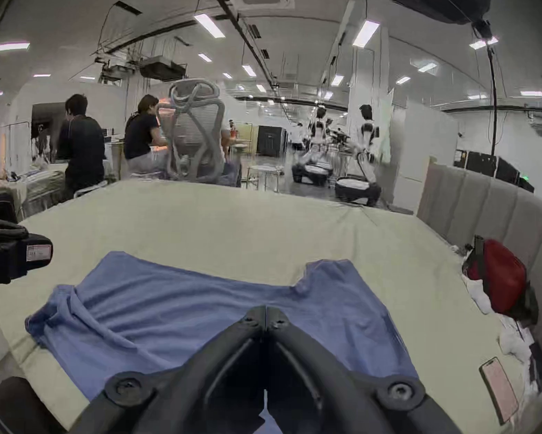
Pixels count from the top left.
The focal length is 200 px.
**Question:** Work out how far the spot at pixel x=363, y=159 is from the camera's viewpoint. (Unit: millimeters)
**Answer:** 2692 mm

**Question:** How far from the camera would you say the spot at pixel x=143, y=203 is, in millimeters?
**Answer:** 759 mm

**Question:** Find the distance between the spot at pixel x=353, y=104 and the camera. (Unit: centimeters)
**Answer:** 477.1 cm

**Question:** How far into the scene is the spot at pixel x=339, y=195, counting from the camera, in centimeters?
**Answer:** 290.7 cm

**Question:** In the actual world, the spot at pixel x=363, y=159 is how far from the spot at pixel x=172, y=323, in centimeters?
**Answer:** 307.5 cm

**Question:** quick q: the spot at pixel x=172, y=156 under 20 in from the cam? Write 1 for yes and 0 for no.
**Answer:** 0

